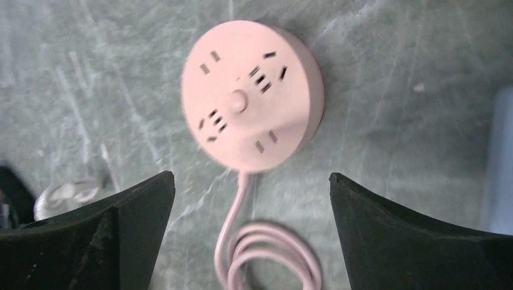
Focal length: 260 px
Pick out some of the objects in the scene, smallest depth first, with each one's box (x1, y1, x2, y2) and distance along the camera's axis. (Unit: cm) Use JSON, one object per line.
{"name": "pink round power strip", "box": [182, 21, 324, 173], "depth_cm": 16.9}
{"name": "clear plastic object", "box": [34, 178, 102, 221], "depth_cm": 30.6}
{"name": "black plastic object", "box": [0, 165, 35, 228], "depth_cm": 45.3}

